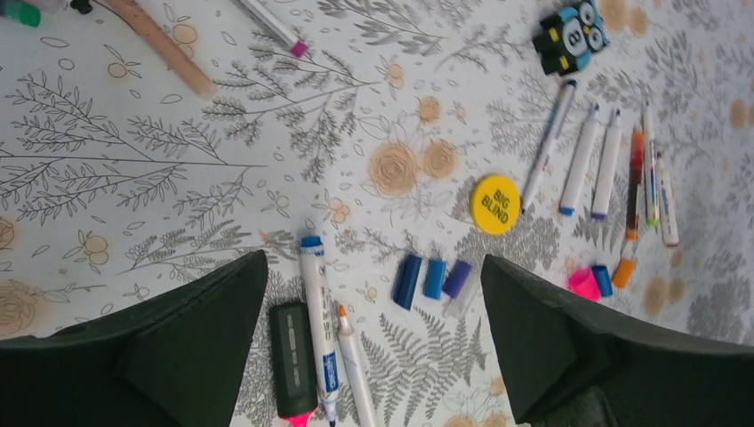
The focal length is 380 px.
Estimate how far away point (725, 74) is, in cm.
46.3
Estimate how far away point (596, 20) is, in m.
0.338
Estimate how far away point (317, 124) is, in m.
0.259
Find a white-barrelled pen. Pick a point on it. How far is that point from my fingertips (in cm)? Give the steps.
Where the fingertips would meet: at (373, 265), depth: about 14.9 cm
White-barrelled pen: at (600, 205), depth: about 37.4 cm
Ahead = object depth - fingertip depth = 37.4 - 14.9 = 22.5 cm
Right of the fingertips: about 22.0 cm
Down from the fingertips: about -3.1 cm
Distance = sqrt(ahead^2 + right^2 + down^2) = sqrt(22.5^2 + 22.0^2 + (-3.1)^2) = 31.6 cm
